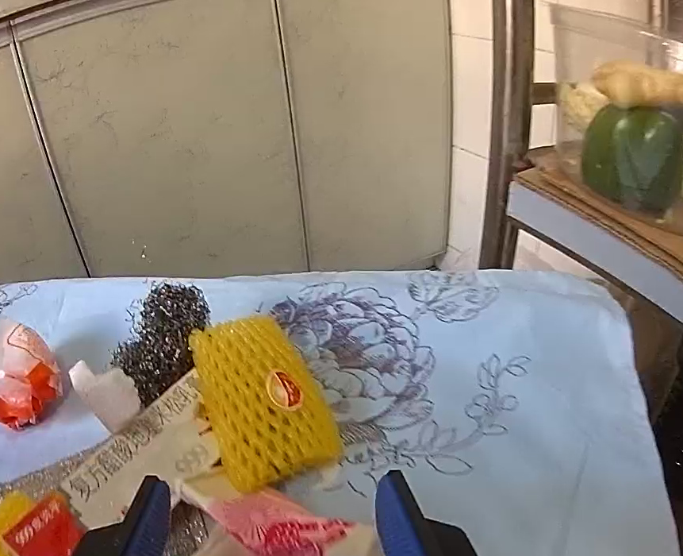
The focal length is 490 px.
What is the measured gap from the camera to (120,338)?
293 millimetres

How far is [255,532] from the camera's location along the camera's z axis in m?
0.16

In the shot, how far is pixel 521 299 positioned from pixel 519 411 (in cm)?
7.4

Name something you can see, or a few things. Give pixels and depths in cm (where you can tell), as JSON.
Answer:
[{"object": "steel scourer", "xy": [167, 331], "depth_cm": 22.9}, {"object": "blue cloth", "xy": [508, 469], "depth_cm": 20.9}, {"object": "orange wrapper", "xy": [17, 385], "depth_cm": 22.0}, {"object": "red-and-white box", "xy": [111, 477], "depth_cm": 16.5}, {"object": "yellow foam net", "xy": [262, 413]}]

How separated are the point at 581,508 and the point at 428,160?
910 mm

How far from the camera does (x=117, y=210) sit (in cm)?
70.2

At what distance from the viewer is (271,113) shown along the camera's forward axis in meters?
0.78

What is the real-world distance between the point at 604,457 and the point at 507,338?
0.290 feet

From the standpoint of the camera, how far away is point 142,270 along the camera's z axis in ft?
2.53

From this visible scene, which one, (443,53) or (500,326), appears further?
(443,53)

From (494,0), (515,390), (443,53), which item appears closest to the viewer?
(515,390)

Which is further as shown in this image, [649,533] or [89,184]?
[89,184]

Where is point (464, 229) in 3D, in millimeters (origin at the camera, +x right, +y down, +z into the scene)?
(286, -116, 1111)

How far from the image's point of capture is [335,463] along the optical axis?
0.714 feet

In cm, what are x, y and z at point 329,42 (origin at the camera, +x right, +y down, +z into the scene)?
(-0.8, -40.9, 77.7)

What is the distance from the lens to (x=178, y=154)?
28.42 inches

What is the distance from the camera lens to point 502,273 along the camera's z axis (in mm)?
312

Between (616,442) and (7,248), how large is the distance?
2.529 feet
